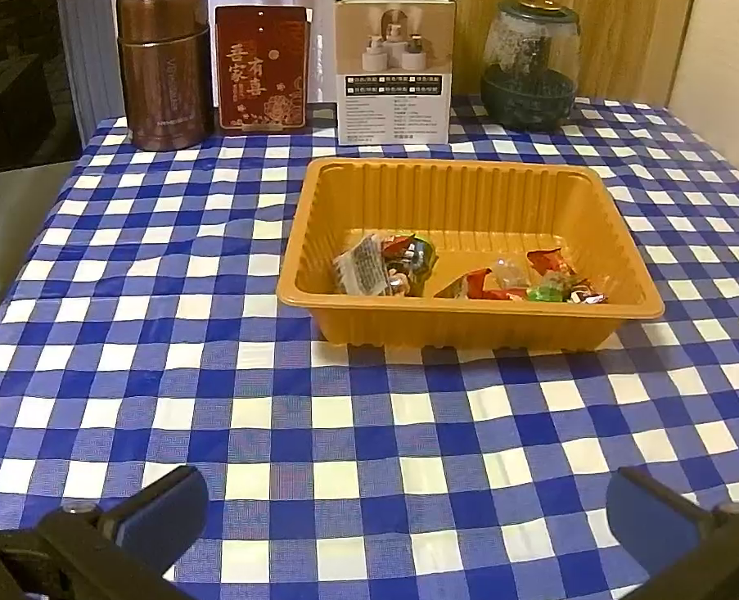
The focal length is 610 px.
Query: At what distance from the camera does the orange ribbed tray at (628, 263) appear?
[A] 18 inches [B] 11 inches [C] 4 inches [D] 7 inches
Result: A
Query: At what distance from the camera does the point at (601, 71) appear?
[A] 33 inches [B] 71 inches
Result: A
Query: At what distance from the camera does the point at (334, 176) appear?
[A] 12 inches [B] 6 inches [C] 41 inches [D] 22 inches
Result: D
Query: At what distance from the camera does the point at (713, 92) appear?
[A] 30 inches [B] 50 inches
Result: A
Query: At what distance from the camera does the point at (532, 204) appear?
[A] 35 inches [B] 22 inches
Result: B
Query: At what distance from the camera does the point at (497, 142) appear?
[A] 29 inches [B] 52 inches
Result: A
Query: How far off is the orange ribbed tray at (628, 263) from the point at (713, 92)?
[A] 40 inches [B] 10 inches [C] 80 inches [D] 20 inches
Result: D
